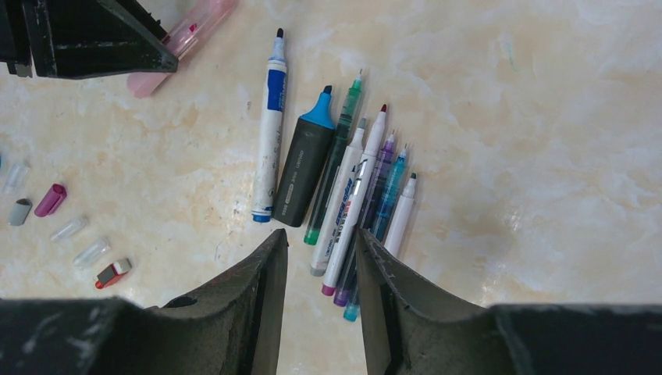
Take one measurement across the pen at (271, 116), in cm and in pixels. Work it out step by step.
Real span: about 13.9 cm
Opposite edges: (260, 222), (281, 29)
Span in the image = sqrt((281 - 260)^2 + (222 - 29)^2) = 194 px
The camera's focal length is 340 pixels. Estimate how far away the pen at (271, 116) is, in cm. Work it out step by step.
Depth = focal length * real span / span in the image = 340 * 13.9 / 194 = 24.4 cm
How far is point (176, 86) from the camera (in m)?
0.284
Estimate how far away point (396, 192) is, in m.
0.217
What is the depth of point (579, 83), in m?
0.186
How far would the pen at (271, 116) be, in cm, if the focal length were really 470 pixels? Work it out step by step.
Depth = focal length * real span / span in the image = 470 * 13.9 / 194 = 33.7 cm
